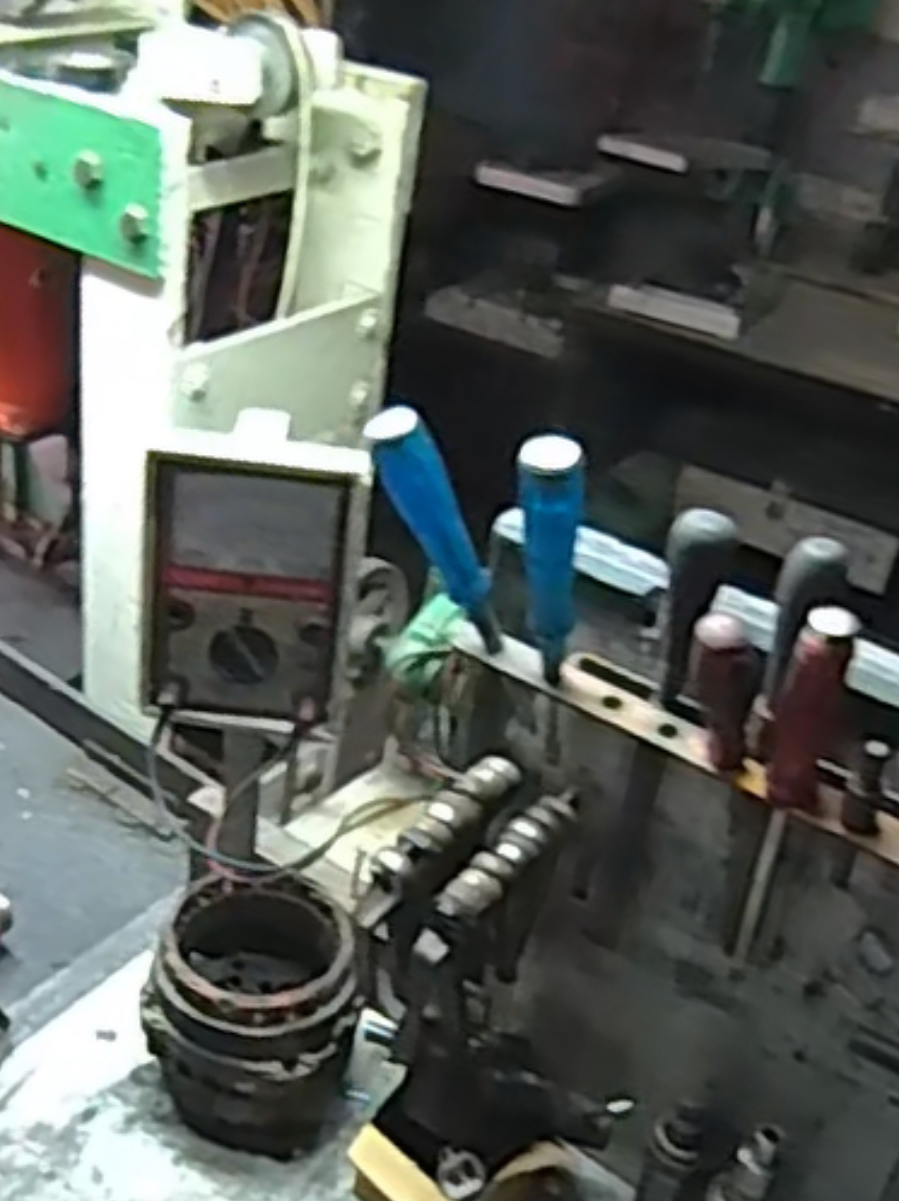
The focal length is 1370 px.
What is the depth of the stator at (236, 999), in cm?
85.3
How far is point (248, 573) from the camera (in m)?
0.760
